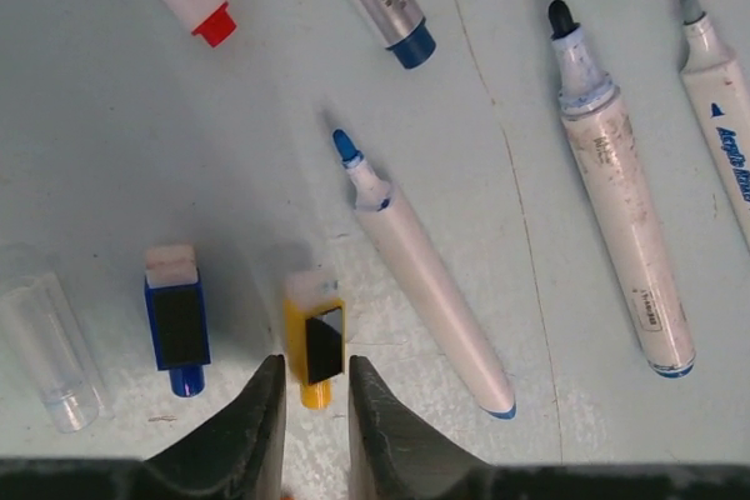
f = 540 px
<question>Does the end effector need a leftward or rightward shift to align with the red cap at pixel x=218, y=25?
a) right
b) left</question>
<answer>b)</answer>
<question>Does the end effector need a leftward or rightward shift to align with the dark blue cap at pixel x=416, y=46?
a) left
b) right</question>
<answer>b)</answer>
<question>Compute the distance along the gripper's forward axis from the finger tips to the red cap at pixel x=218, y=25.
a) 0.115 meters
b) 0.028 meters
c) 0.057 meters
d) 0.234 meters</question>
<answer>b)</answer>
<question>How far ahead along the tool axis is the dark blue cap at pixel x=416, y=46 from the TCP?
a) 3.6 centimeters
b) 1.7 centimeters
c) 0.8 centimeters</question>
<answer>a)</answer>
